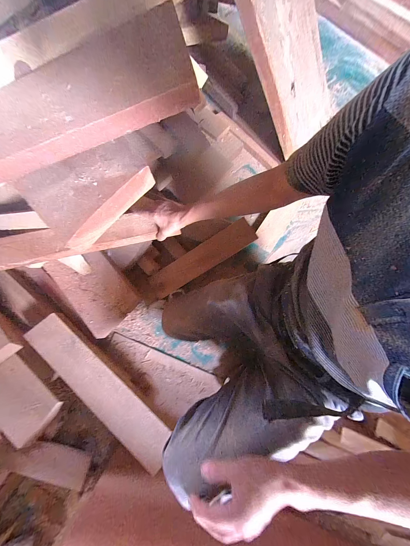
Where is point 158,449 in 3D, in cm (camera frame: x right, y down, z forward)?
(-12.8, 47.8, 54.3)

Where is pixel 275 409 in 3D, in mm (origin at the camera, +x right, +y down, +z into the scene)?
(132, 258, 388)

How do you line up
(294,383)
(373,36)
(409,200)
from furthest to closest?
(373,36)
(294,383)
(409,200)

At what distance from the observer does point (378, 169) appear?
0.730 feet

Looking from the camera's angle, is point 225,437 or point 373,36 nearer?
point 225,437

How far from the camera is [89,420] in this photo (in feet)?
2.173

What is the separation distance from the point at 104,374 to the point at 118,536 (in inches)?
13.47

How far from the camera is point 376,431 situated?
645 mm

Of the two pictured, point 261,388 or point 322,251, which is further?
point 261,388

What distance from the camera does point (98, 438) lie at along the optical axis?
646mm

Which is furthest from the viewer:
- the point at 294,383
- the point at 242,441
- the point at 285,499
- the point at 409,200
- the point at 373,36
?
the point at 373,36

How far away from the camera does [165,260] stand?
0.785 m

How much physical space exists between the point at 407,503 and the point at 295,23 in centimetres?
129.4

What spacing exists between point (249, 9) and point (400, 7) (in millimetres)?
1514

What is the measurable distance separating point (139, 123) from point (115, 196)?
0.125 metres

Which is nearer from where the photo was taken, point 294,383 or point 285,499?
point 285,499

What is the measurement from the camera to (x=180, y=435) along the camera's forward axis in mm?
381

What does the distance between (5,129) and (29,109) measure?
0.049 m

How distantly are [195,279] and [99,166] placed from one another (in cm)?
48.6

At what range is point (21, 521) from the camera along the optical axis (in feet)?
1.858

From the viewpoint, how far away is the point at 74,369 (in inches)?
22.94

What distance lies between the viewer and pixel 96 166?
377mm

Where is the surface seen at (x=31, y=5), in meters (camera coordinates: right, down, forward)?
(-0.365, -0.560, 0.414)
